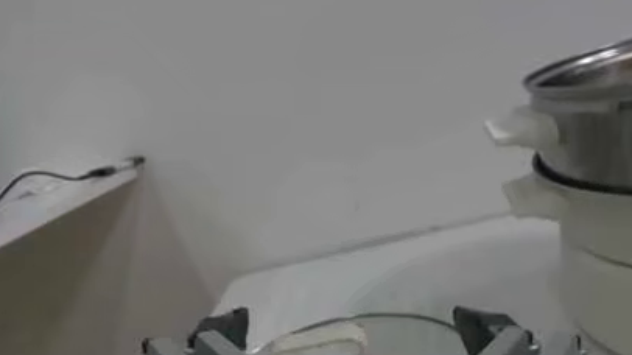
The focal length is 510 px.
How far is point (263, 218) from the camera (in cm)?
79.6
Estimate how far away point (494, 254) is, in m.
0.638
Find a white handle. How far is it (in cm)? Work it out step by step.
Position in the image: (526, 128)
Edge pixels: (484, 127), (556, 127)
Apparent span = 556 - 484 = 72 px
Actual span: about 5.5 cm
Depth = focal length * actual span / apparent span = 510 * 5.5 / 72 = 39.0 cm
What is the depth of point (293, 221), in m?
0.793
